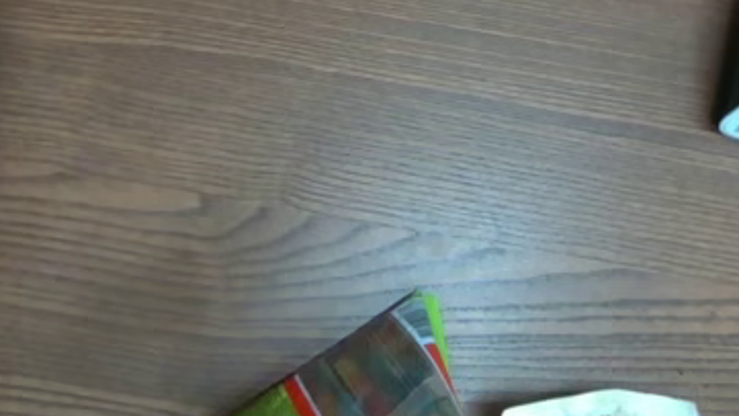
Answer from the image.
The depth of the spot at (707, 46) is 0.445m.
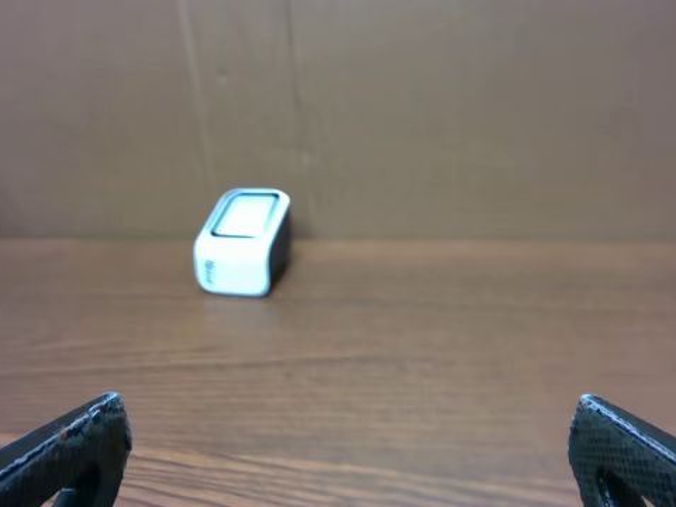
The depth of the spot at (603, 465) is 0.082m.
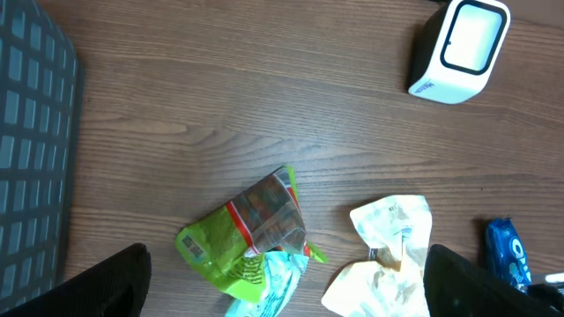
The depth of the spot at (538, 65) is 0.471m.
